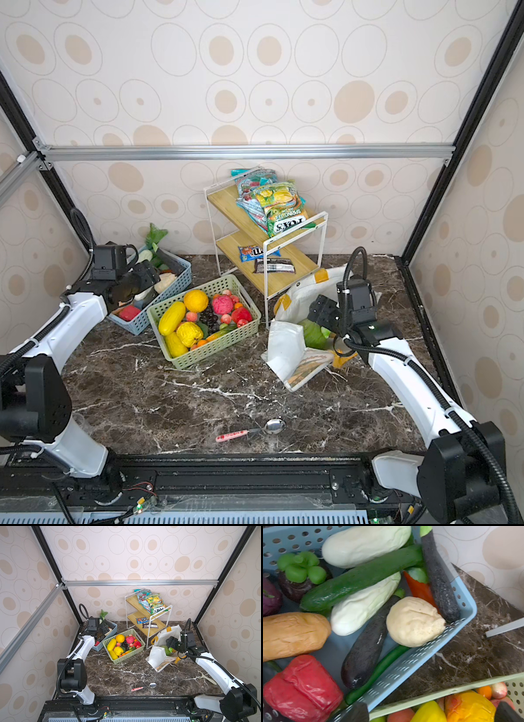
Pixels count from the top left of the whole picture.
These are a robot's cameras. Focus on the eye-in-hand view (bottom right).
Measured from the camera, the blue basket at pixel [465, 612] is 26 cm away.
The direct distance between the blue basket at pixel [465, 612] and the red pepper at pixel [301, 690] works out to 23 cm.
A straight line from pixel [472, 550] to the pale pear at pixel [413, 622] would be 24 cm long.
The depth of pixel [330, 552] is 24 cm.
